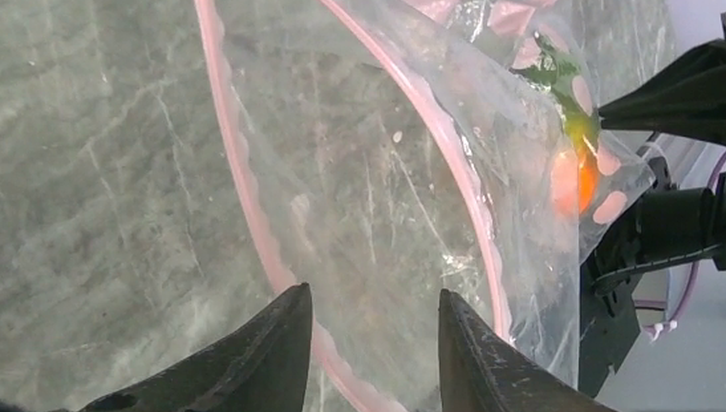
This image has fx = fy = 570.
The distance between the lens and point (40, 281) is 195 mm.
Between point (29, 351) and point (224, 274), the one that comes first in depth is point (29, 351).
The estimated depth of point (169, 394) from the camera is 79 mm.
Along the camera's viewing axis, point (712, 290) is 659 mm out.
The estimated depth of point (48, 130) from the camera is 202 mm.
From where the picture was taken, point (126, 247) is about 215 mm away.
Measured in 3D, the distance from point (40, 281) to point (48, 130) is 51 mm.
